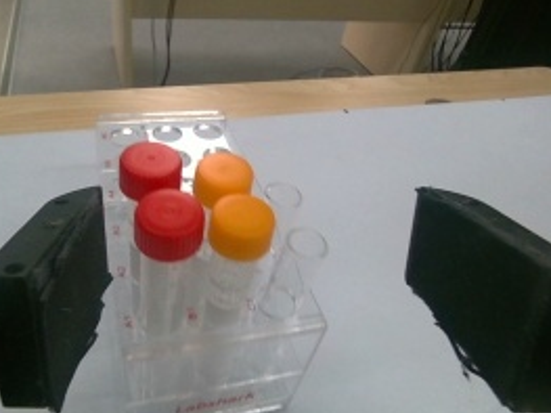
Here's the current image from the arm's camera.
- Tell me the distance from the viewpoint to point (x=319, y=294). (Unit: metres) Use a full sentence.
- In this image, the depth of point (x=319, y=294) is roughly 0.282 m.
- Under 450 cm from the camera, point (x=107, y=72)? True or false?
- true
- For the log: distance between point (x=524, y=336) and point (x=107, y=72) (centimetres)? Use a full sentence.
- The 3D distance between point (x=524, y=336) and point (x=107, y=72) comes to 197.1 cm.
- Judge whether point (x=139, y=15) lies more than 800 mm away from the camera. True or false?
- true
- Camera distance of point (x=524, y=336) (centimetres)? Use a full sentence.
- The distance from the camera to point (x=524, y=336) is 7.7 cm.
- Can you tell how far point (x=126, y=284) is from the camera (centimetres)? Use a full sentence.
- From the lens, point (x=126, y=284) is about 17.5 cm away.
